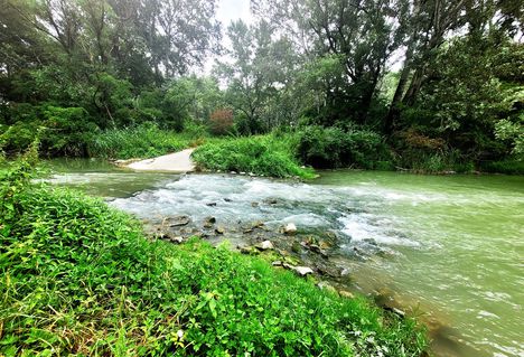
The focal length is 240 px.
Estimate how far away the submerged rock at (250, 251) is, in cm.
360.7
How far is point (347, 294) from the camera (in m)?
2.831
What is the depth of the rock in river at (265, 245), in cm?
378.9
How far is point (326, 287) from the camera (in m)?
2.879
